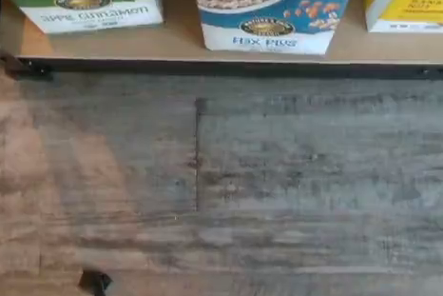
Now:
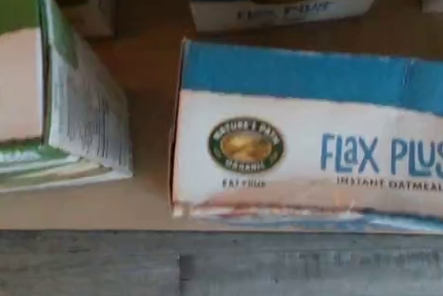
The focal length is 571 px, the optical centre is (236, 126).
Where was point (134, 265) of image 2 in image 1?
[163, 104]
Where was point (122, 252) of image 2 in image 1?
[154, 96]
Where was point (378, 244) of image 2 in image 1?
[339, 90]
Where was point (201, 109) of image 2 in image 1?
out of view
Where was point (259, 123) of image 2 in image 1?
out of view
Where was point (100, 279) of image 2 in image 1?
[139, 114]
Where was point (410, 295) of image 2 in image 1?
[361, 125]
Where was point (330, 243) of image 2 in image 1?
[303, 89]
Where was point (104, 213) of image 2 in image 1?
[144, 48]
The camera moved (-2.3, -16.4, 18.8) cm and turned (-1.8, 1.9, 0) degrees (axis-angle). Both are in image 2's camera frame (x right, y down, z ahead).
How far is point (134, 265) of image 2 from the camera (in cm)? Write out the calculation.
Match in image 1: (163, 104)
Lens distortion: small
Without the rotation = (163, 104) rotated by (1.8, -1.9, 0) degrees = (144, 86)
Shift in y = 86 − 265 = -179 px
Pixels from centre = 86 − 126 = -40 px
Depth = (focal length × move down − pixels from centre × move ahead) ÷ shift = (571 × (-16.4) − (-40) × 18.8) ÷ (-179) = (-9364.4 − (-752)) ÷ (-179) = -8612.4 ÷ (-179) = 48.1 cm
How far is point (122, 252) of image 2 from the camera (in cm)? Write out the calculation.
Match in image 1: (154, 96)
Lens distortion: small
Without the rotation = (154, 96) rotated by (1.8, -1.9, 0) degrees = (134, 78)
Shift in y = 78 − 252 = -174 px
Pixels from centre = 78 − 126 = -48 px
Depth = (focal length × move down − pixels from centre × move ahead) ÷ shift = (571 × (-16.4) − (-48) × 18.8) ÷ (-174) = (-9364.4 − (-902.4)) ÷ (-174) = -8462 ÷ (-174) = 48.6 cm
